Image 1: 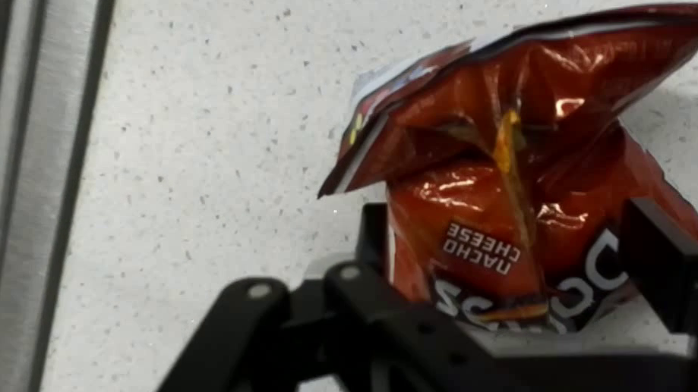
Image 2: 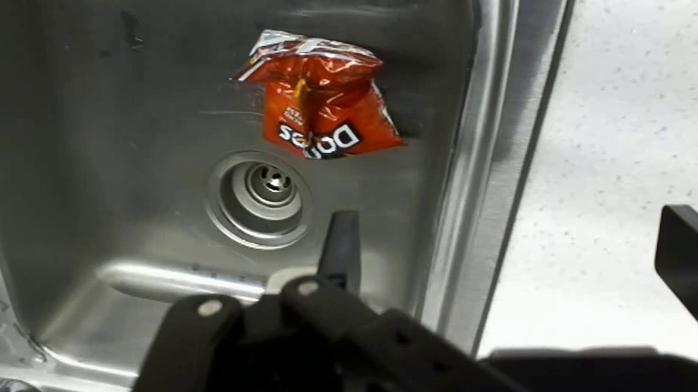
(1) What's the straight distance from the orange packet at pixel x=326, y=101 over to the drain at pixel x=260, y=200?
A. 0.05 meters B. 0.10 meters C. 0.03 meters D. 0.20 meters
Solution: D
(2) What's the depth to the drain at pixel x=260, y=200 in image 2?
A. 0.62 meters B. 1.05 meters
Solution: A
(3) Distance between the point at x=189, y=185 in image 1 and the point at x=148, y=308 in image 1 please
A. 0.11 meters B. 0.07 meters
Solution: B
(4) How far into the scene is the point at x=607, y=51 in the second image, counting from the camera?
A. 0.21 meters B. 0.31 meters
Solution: B
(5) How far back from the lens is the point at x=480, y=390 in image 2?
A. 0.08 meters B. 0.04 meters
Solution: A
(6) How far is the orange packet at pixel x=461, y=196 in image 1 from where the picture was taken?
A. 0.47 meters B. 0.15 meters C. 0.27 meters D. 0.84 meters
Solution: B
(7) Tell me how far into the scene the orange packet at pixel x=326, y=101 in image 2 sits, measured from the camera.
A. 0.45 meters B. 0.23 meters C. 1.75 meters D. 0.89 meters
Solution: A
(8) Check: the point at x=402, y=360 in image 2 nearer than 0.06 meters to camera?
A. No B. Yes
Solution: A
